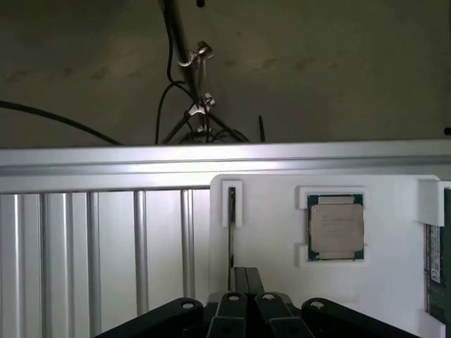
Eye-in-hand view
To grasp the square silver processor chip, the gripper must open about 0.041 m.
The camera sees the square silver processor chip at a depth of 0.215 m.
